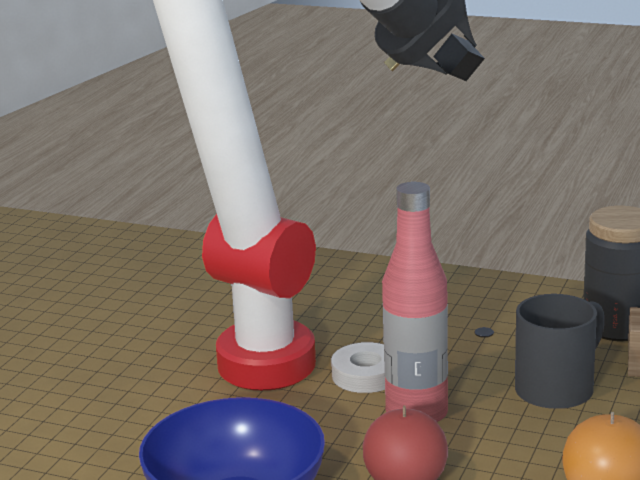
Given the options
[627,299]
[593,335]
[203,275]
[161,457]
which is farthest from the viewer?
[203,275]

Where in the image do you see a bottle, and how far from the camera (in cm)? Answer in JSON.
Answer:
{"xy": [415, 311], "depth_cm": 126.1}

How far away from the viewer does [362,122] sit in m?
4.732

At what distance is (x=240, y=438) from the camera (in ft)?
4.134

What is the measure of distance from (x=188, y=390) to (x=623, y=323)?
0.452m

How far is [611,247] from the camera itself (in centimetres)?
140.1

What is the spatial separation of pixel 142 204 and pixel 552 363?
115.62 inches

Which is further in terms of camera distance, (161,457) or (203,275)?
(203,275)

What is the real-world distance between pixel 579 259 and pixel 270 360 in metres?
2.406

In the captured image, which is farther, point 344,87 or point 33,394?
point 344,87

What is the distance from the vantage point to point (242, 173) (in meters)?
1.284

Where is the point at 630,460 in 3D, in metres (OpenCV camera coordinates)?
(0.256, 0.182, 1.141)

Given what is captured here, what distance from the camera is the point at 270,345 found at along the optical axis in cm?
138.3

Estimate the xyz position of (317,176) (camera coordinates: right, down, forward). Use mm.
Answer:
(-8, -197, 4289)

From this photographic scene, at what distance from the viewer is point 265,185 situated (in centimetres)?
130.8

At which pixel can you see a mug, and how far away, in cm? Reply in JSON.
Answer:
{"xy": [555, 353], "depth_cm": 130.5}

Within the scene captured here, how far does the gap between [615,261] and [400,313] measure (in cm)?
26.8

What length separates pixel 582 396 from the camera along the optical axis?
1.332 metres

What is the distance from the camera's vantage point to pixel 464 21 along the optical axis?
61.58 inches
